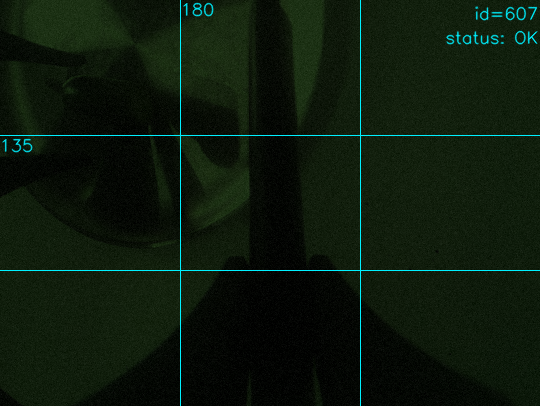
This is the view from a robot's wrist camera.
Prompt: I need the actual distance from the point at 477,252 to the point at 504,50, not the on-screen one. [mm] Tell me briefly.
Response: My estimate is 102 mm.

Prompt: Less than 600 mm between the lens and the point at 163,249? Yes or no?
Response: yes

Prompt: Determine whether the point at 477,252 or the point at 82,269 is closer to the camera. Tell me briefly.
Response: It's the point at 477,252.

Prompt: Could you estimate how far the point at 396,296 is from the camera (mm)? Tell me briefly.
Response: The depth is 234 mm.

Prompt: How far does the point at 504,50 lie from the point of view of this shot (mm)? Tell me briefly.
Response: I'd estimate 209 mm.

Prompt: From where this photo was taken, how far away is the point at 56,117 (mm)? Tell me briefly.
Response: 317 mm from the camera.

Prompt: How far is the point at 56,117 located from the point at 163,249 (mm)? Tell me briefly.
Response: I'd say 132 mm.

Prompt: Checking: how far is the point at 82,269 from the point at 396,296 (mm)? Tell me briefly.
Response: approx 228 mm

